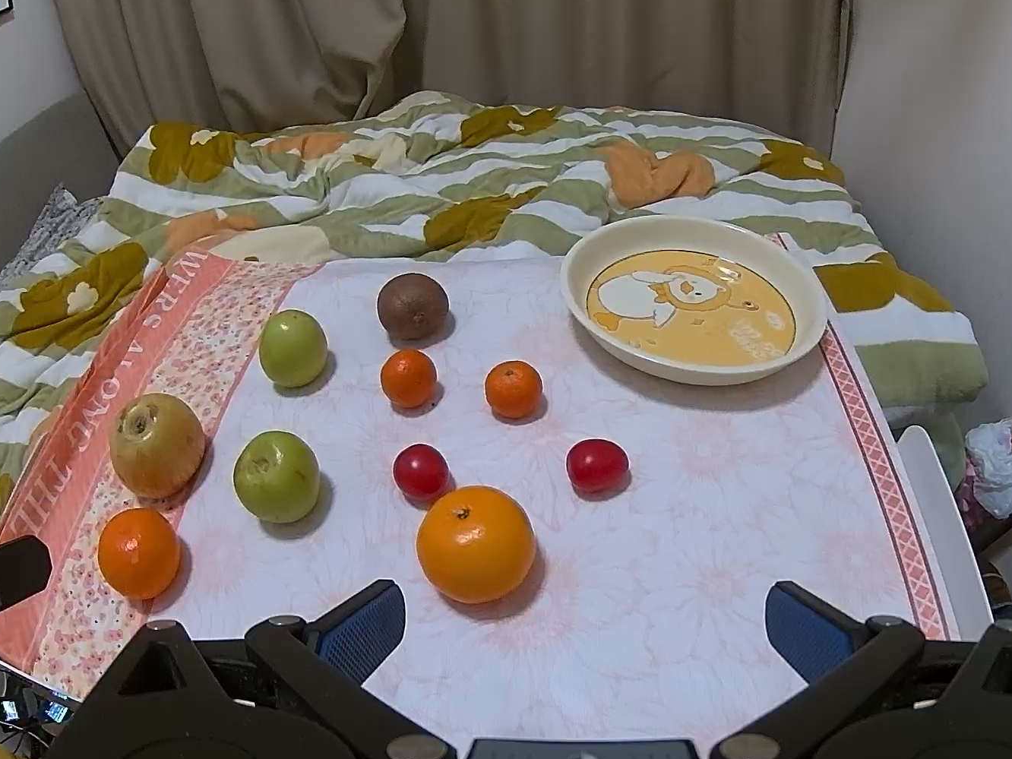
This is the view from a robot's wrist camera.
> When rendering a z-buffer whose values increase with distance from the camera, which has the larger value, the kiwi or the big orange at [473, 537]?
The kiwi
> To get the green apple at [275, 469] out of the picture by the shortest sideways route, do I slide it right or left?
Left
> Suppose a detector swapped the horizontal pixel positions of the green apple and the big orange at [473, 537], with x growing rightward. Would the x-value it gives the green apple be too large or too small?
Too large
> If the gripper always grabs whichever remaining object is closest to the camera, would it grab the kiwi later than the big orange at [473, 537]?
Yes
